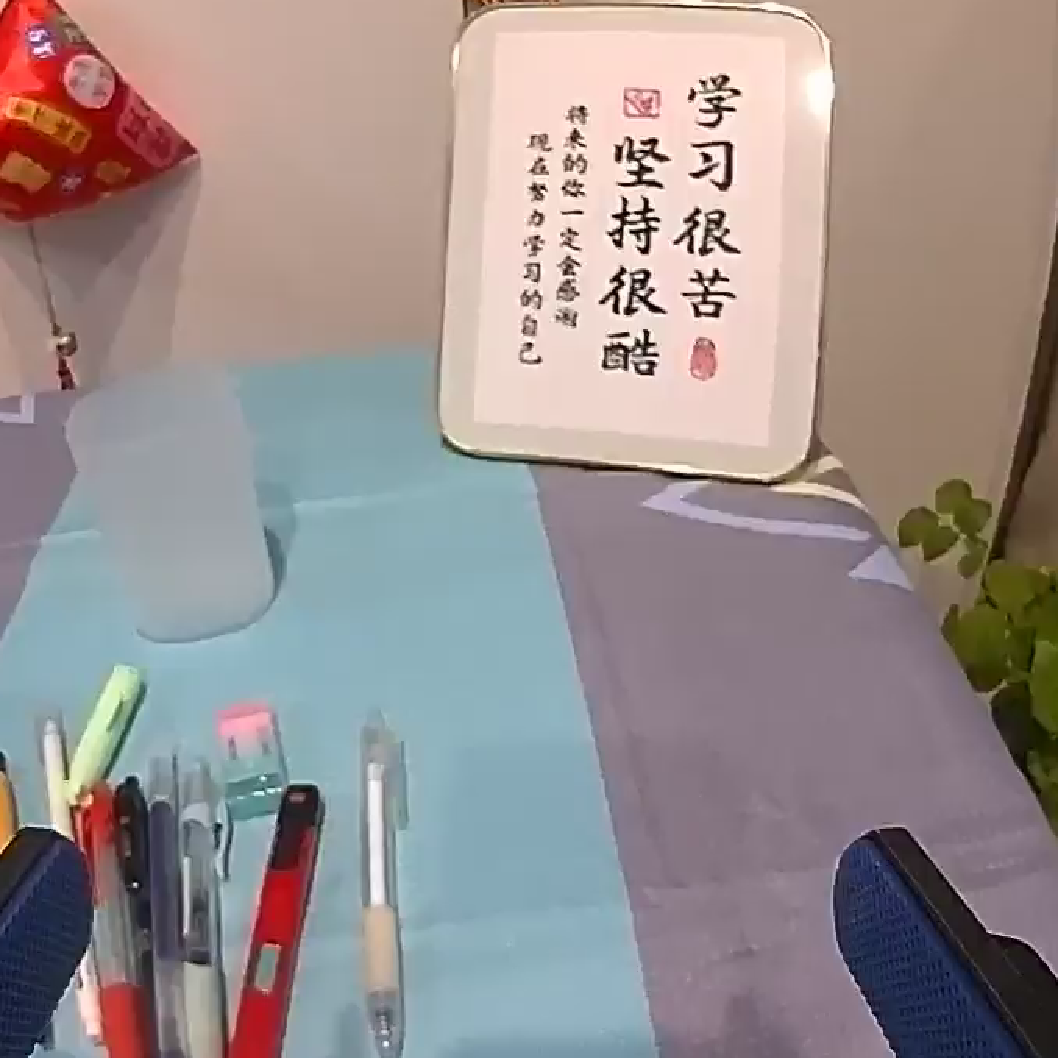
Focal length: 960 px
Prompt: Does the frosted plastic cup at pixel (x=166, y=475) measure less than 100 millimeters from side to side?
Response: yep

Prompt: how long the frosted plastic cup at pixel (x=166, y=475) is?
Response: roughly 113 millimeters

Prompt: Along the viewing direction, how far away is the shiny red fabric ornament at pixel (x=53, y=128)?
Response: roughly 591 millimeters

